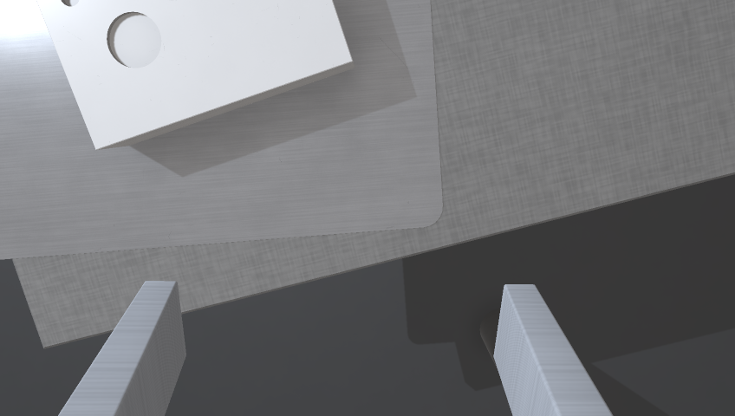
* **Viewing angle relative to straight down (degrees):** 9
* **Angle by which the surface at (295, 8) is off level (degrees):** 0
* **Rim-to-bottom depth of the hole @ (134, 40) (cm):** 0.4
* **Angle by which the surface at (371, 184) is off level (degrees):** 0
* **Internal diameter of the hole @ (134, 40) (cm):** 3.4
